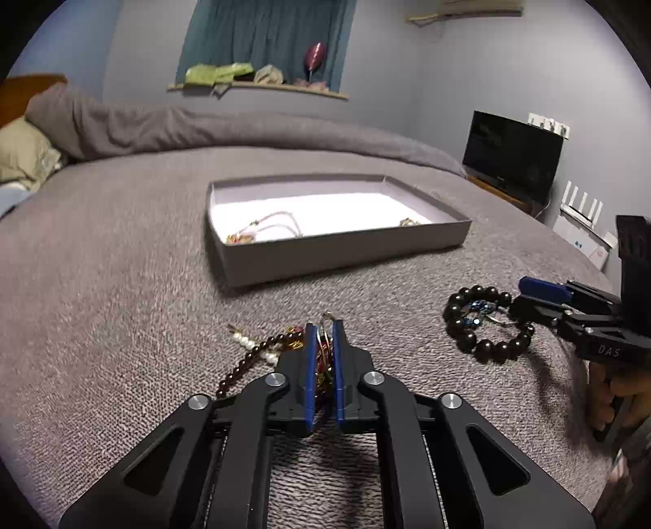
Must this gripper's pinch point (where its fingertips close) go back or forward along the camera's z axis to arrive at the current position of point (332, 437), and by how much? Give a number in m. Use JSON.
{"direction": "back", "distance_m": 0.030}

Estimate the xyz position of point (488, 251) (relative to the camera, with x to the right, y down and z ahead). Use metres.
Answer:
(0.234, -0.025, 0.305)

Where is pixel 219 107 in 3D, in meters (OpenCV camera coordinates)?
(-0.894, -1.361, 1.658)

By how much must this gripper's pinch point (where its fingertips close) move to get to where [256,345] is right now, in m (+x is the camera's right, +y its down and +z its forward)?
(-0.041, 0.011, 0.011)

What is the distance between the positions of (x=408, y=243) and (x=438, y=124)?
7.389 ft

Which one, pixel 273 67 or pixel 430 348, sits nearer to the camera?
pixel 430 348

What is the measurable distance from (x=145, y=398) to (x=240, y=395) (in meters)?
0.08

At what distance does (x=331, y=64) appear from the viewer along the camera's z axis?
71.30 inches

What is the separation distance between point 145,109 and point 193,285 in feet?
2.78

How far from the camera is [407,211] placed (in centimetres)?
36.7

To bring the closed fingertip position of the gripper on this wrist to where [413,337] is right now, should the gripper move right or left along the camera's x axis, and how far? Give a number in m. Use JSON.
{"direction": "right", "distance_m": 0.061}

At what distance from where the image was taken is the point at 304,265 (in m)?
0.19

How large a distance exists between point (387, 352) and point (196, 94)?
2296 mm

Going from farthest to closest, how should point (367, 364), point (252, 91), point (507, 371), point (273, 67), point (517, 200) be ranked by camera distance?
point (273, 67), point (252, 91), point (517, 200), point (507, 371), point (367, 364)

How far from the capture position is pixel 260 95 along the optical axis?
172.8 cm

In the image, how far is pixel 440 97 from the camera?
172.9 cm

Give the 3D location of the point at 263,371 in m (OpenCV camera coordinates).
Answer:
(-0.035, 0.057, 0.129)

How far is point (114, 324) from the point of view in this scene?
0.13 m

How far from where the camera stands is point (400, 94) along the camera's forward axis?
206.2 centimetres

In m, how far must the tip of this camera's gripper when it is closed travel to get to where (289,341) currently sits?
0.03

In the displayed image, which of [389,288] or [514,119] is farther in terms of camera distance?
[514,119]

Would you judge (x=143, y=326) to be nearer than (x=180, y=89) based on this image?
Yes

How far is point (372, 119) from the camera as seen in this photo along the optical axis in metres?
2.19

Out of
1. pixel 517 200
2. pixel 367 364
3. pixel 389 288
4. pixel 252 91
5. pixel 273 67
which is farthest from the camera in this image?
pixel 273 67

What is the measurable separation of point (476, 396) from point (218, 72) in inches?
91.12

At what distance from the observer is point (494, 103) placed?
125.8 centimetres

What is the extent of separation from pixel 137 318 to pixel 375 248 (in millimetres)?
201
